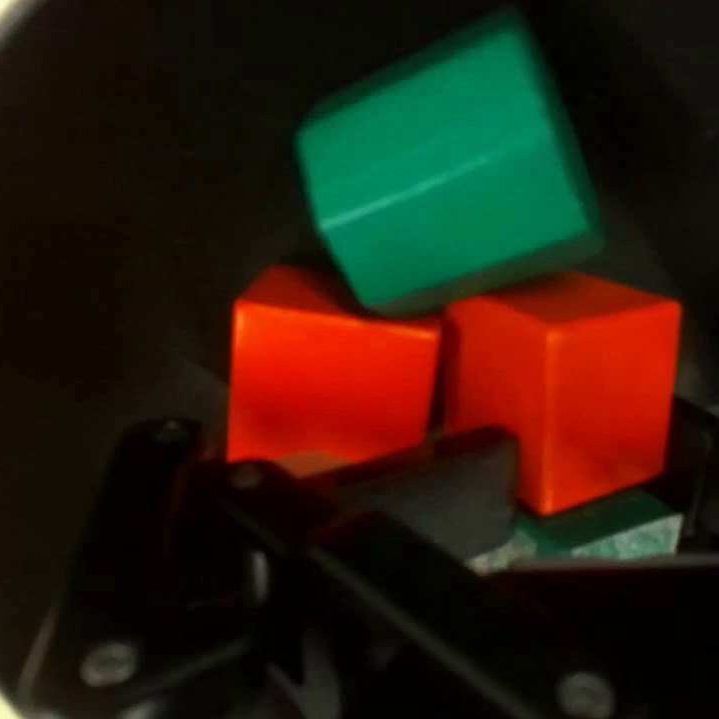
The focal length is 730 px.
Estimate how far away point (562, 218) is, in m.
0.11
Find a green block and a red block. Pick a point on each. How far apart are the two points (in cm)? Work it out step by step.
Green block: at (451, 198), depth: about 10.9 cm
Red block: at (562, 343), depth: about 11.4 cm
Offset in the image plane: about 2.8 cm
Depth offset = 11.4 - 10.9 = 0.5 cm
Distance = sqrt(offset in the image plane^2 + depth offset^2) = sqrt(2.8^2 + 0.5^2) = 2.8 cm
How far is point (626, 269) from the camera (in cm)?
14.5
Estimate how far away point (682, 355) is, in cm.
15.0
